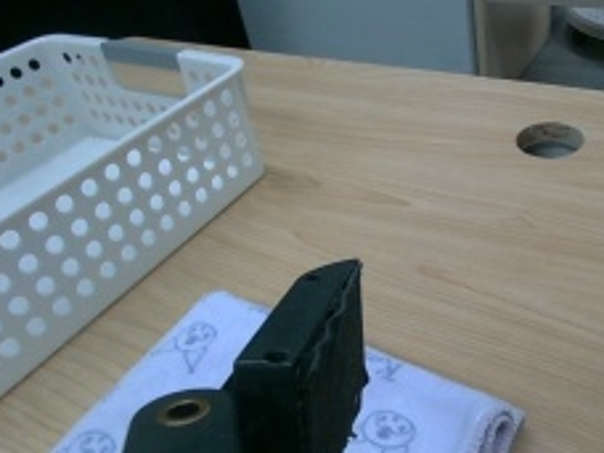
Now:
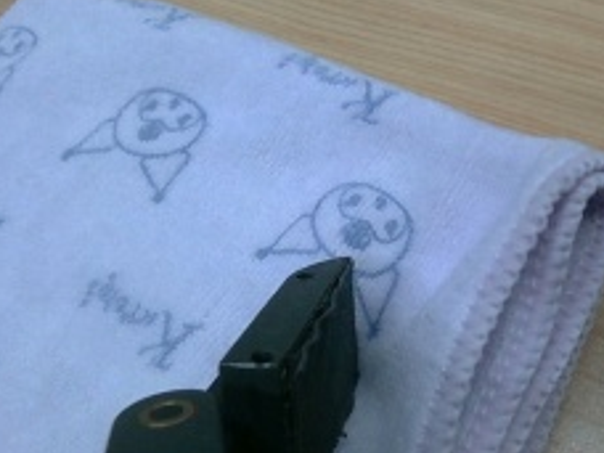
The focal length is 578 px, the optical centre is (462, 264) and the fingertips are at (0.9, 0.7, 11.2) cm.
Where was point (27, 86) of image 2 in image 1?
[214, 358]
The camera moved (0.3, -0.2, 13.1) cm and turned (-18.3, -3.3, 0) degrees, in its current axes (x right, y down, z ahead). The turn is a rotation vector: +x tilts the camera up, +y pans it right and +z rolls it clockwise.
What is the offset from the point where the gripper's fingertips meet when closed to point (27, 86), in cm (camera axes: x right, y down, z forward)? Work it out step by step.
Match in image 1: (214, 358)
Lens distortion: small
Without the rotation = (214, 358) rotated by (18.3, 3.3, 0) degrees = (253, 172)
Parallax in x = 253 − 27 = 226 px
Pixels from centre = 253 − 462 = -209 px
Depth = (focal length × move right − pixels from centre × move ahead) / parallax = (578 × 0.3 − (-209) × 13.1) / 226 = (173.4 − (-2737.9)) / 226 = 2911.3 / 226 = 12.9 cm
Right of the camera = (x − centre x) × depth / focal length = (27 − 462) × 12.9 / 578 = -9.7 cm
Down from the camera = (y − centre y) × depth / focal length = (86 − 264) × 12.9 / 578 = -4.0 cm
Offset = (right, down, depth) − fingertips = (-9.7, -4.0, 12.9) − (0.9, 0.7, 11.2) = (-10.6, -4.7, 1.7) cm
Between the fingers? no
